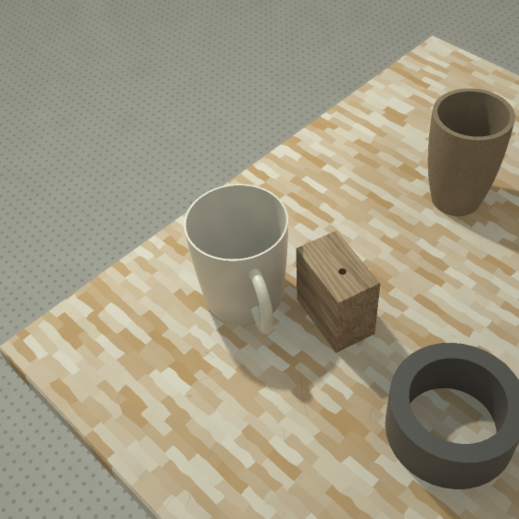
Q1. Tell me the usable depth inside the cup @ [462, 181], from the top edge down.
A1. 4 inches

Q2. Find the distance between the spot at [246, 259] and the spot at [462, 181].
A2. 10 inches

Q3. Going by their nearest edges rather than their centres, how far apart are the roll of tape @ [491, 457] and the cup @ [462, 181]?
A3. 7 inches

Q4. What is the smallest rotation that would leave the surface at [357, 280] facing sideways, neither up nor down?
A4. 90 deg

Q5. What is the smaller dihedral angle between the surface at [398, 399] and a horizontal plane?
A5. 0 deg

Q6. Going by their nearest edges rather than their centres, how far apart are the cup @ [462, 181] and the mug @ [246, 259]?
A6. 7 inches

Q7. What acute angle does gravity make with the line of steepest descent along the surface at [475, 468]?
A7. 0 deg

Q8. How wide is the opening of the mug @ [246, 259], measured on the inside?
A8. 3 inches

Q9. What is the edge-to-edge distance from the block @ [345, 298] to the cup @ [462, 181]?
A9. 5 inches

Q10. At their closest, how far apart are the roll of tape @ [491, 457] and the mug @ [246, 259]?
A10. 4 inches

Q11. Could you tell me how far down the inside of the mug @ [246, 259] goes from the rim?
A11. 4 inches

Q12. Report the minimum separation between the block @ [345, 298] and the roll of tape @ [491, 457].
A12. 2 inches

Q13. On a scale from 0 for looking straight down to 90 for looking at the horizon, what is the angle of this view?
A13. 40 deg

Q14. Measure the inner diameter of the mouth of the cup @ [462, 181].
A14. 3 inches

